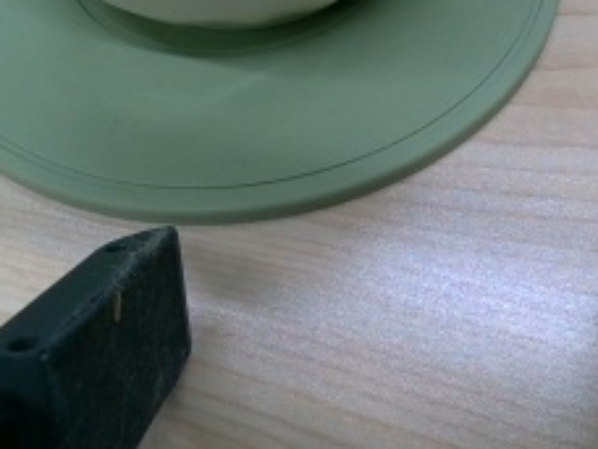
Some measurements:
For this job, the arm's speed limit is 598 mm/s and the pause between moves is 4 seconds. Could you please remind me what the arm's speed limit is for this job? It is 598 mm/s.
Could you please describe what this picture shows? A round green item with the bottom of a pale object on it rests on a light wood-grain surface, with a dark gripper finger at the lower left.
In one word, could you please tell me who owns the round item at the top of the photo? Unknown
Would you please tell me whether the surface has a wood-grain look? Yes, it does.
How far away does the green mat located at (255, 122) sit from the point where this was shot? 11.9 cm.
